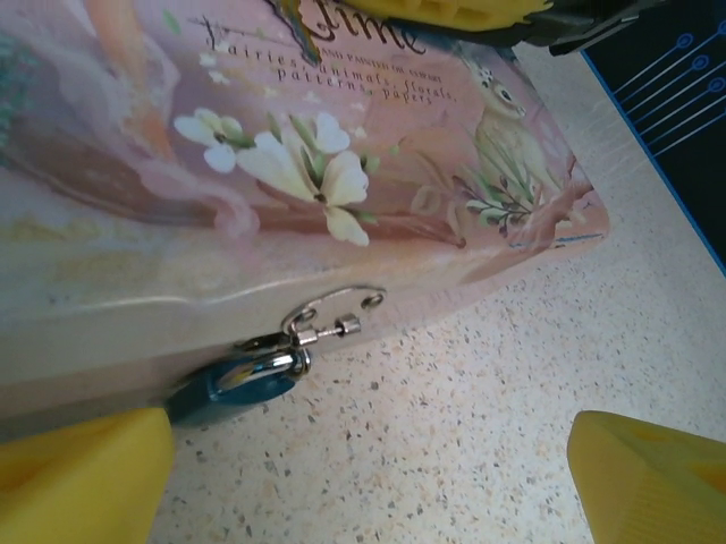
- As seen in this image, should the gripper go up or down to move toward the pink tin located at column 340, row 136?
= up
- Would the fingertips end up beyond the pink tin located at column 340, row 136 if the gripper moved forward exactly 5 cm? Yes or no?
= Yes
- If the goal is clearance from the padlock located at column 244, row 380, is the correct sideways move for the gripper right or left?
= right
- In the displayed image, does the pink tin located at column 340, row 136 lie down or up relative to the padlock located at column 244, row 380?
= up
